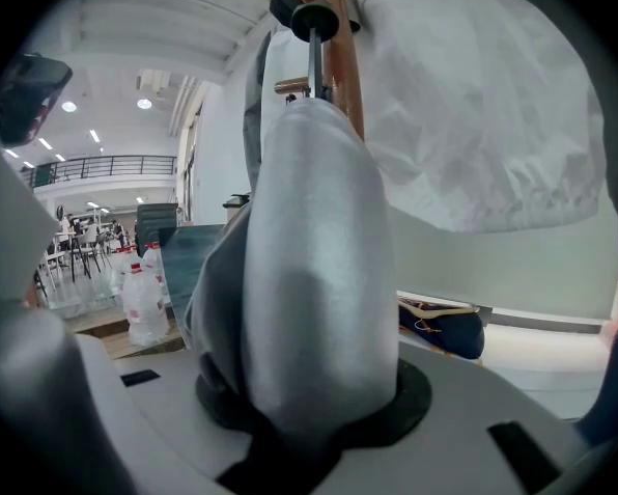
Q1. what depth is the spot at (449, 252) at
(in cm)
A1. 45.2

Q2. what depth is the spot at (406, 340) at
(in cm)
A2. 46.2

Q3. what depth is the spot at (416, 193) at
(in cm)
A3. 12.0

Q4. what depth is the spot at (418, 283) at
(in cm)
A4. 55.2

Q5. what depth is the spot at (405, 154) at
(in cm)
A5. 11.8

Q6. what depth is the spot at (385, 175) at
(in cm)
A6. 13.7

